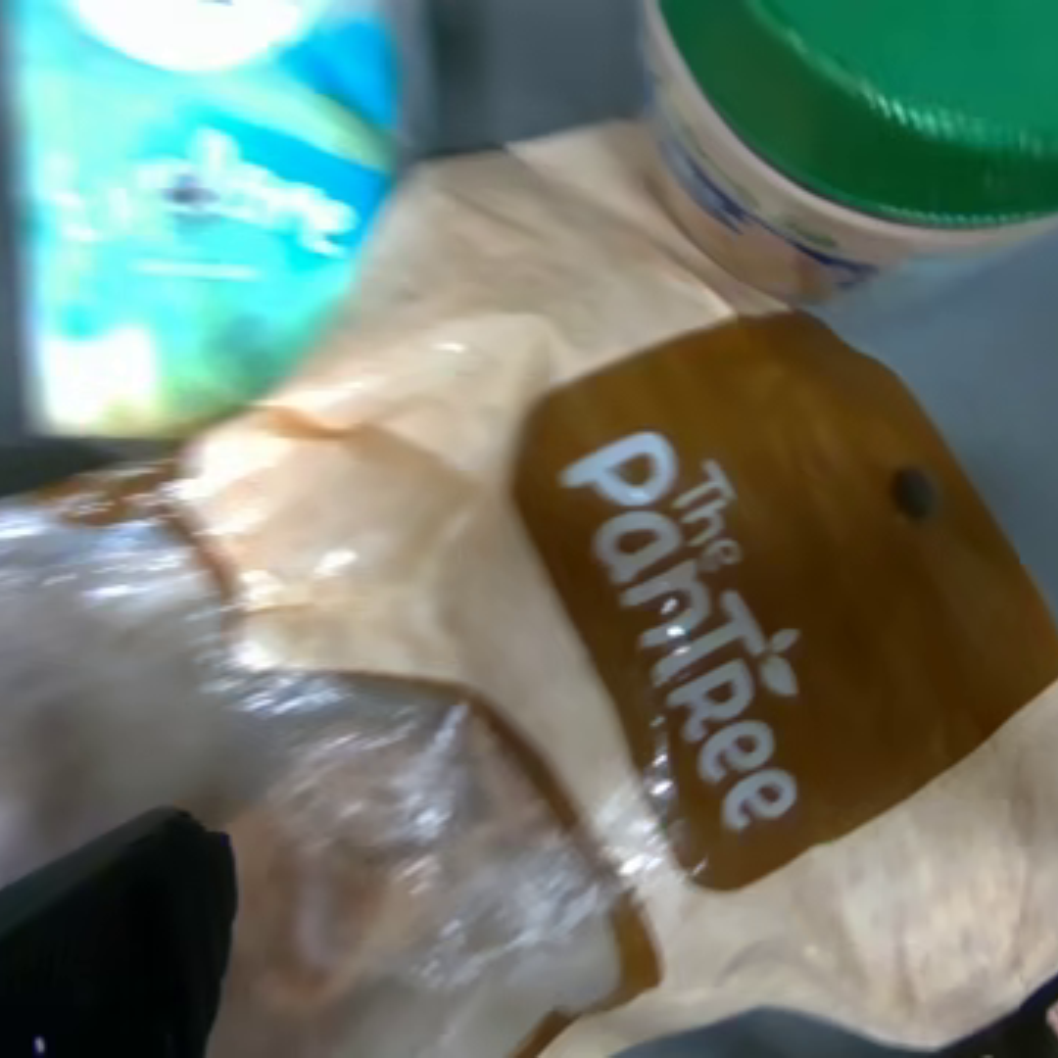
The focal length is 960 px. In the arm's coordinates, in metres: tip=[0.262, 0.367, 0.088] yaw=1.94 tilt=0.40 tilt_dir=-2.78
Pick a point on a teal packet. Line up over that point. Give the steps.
Teal packet: pixel (210, 107)
Going straight down, the gripper lands at: (640, 776)
Error right in the picture ≈ -0.056 m
Error up in the picture ≈ 0.087 m
Picture right, in the arm's axes = (cos(yaw), sin(yaw)) = (cos(1.94), sin(1.94)) = (-0.361, 0.933)
Picture up, in the arm's axes = (-sin(yaw), cos(yaw)) = (-0.933, -0.361)
Move = error right * picture right + error up * picture up = -0.056 * (-0.361, 0.933) + 0.087 * (-0.933, -0.361) = (-0.061, -0.084) m
New position = tip + move = (0.262, 0.367) + (-0.061, -0.084) = (0.201, 0.283) m
Distance to move = sqrt((-0.061)^2 + (-0.084)^2) = 0.104 m
Lined up already (within 0.02 m)? 0.104 >= 0.02, so no
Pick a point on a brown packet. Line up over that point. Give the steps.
Brown packet: pixel (589, 501)
Going straight down, the gripper lands at: (640, 776)
Error right in the picture ≈ -0.007 m
Error up in the picture ≈ 0.036 m
Picture right, in the arm's axes = (cos(yaw), sin(yaw)) = (cos(1.94), sin(1.94)) = (-0.361, 0.933)
Picture up, in the arm's axes = (-sin(yaw), cos(yaw)) = (-0.933, -0.361)
Move = error right * picture right + error up * picture up = -0.007 * (-0.361, 0.933) + 0.036 * (-0.933, -0.361) = (-0.031, -0.020) m
New position = tip + move = (0.262, 0.367) + (-0.031, -0.020) = (0.231, 0.347) m
Distance to move = sqrt((-0.031)^2 + (-0.020)^2) = 0.037 m
Lined up already (within 0.02 m)? 0.037 >= 0.02, so no
